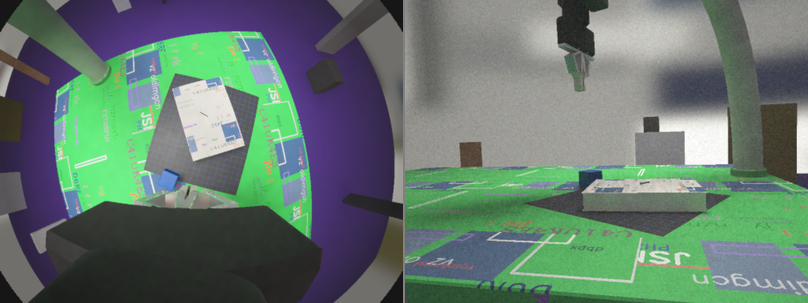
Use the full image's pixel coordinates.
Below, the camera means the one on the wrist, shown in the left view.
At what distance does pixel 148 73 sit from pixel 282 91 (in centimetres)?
43.2

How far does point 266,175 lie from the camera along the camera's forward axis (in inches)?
15.25

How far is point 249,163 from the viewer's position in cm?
38.7

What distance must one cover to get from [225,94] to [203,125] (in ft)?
0.345

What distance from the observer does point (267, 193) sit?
386 millimetres

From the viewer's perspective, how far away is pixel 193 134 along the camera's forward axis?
353 millimetres

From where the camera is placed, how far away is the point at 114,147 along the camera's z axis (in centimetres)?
37.5

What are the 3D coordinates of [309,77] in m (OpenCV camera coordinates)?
(1.059, -0.720, 1.016)

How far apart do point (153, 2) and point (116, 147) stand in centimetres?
195.3

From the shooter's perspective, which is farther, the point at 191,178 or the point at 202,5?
the point at 202,5

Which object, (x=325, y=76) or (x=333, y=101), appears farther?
(x=333, y=101)

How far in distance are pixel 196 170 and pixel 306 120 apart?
1.187 meters

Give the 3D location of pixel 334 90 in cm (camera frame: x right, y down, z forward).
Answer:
(152.0, -69.9, 106.5)

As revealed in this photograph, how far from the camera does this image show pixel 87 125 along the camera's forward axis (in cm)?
37.3

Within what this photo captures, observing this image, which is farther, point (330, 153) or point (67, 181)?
point (330, 153)

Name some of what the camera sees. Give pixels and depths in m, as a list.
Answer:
- book [212, 127]: 0.355 m
- cube [168, 179]: 0.338 m

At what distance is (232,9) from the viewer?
1.056 m

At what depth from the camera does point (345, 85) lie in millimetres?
1083
